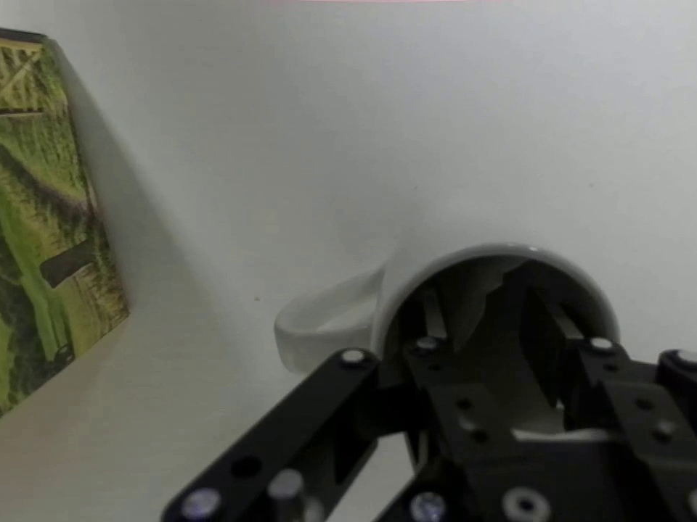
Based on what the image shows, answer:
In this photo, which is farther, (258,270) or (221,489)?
(258,270)

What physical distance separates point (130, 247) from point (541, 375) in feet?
0.64

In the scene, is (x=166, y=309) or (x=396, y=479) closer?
(x=166, y=309)

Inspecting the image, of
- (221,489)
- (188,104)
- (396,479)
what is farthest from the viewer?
(396,479)

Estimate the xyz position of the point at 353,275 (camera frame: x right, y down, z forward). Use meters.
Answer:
(0.003, 0.007, 0.253)

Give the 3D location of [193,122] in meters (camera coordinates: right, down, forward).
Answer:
(-0.067, -0.060, 0.237)

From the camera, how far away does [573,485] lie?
0.09m

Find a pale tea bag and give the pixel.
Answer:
[473,301]

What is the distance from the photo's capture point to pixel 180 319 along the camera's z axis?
0.883 ft

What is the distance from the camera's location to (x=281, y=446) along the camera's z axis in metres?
0.09

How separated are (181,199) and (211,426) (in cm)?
12.3

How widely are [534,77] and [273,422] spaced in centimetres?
18.3

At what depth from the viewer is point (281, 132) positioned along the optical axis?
235 mm

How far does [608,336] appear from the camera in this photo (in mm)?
143

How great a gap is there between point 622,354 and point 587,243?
0.13 m

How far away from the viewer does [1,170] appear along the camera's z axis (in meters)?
0.20

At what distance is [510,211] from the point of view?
236mm

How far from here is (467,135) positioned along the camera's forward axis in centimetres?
22.7
